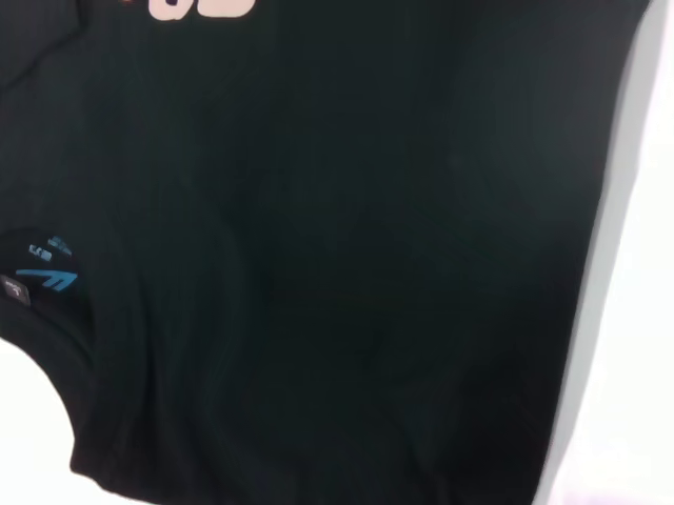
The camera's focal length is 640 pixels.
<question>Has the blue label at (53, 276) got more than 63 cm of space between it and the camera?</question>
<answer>No.</answer>
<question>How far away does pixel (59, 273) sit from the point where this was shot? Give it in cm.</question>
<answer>32.1 cm.</answer>
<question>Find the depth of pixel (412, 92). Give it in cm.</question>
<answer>23.7 cm.</answer>
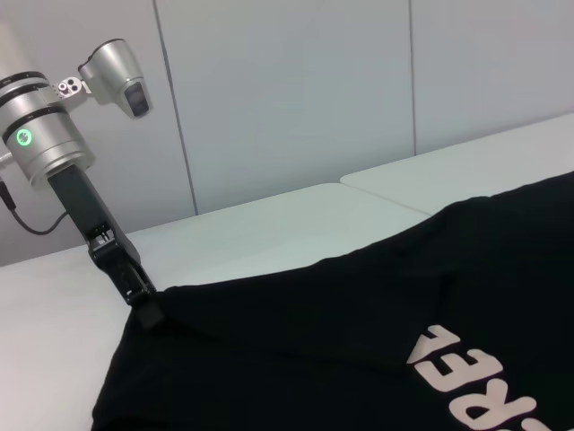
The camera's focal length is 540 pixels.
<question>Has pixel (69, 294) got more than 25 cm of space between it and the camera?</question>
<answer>Yes.</answer>
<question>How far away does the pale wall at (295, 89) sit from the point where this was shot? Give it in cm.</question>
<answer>86.1 cm.</answer>
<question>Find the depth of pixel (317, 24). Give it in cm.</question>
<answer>84.2 cm.</answer>
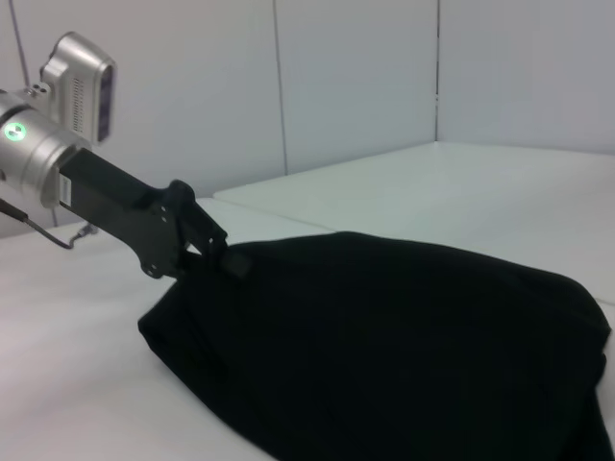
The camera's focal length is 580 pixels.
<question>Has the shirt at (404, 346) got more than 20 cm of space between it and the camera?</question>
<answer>Yes.</answer>
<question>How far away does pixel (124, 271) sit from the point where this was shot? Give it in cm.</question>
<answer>60.8 cm.</answer>
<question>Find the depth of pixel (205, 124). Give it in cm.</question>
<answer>95.8 cm.</answer>
